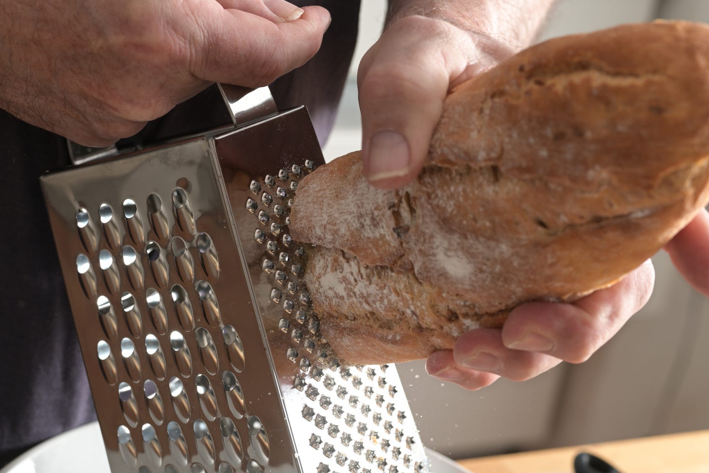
<question>Ranking the spot at (x=493, y=112) and the spot at (x=214, y=286) by distance from the camera, which comes out farther?</question>
<answer>The spot at (x=214, y=286), I'd say.</answer>
<question>How far does the grater handle @ (x=236, y=108) lie from the point of view of this shot in millimetres?</question>
<answer>Around 381 millimetres.</answer>
<question>What's the camera's distance to the spot at (x=80, y=264) in millimetres?</question>
<answer>Somewhere near 407 millimetres.</answer>
<question>Distance, the spot at (x=80, y=264) to the grater handle @ (x=236, y=108) in millimetres?</question>
<answer>About 86 millimetres.</answer>
<question>what is distance of the spot at (x=267, y=446) to the camera
Report lengths in millimetres.</question>
<answer>About 394 millimetres from the camera.</answer>
